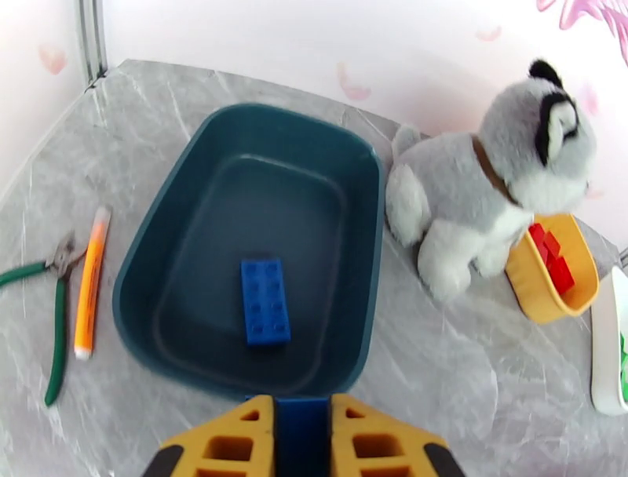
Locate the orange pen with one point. (x=91, y=279)
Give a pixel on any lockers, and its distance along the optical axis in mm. I can't tell, because I don't see any lockers.
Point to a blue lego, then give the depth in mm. (x=302, y=424), 74 millimetres
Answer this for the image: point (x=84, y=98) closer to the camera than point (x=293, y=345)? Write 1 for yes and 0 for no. 0
